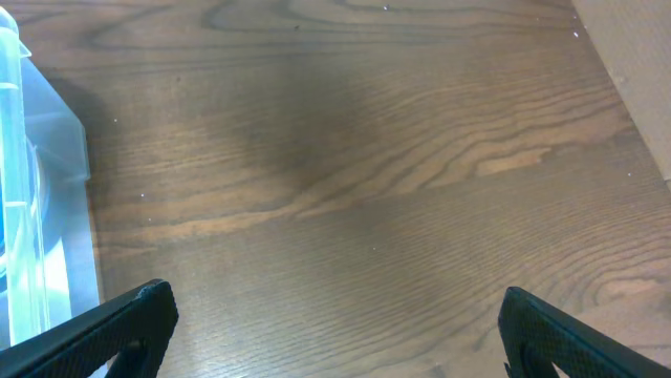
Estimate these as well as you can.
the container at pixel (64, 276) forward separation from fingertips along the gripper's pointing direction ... 170 millimeters
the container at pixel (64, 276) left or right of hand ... Left
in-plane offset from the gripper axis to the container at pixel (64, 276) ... Left 243 millimeters; down 128 millimeters
